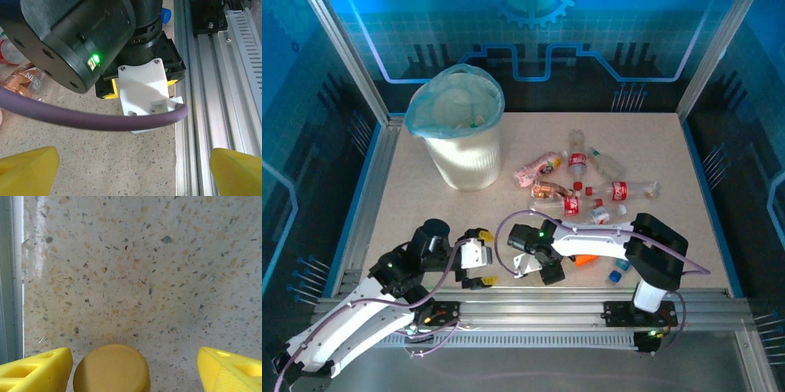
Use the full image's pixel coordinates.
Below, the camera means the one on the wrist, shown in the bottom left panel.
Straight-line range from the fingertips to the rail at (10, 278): 7.6 cm.
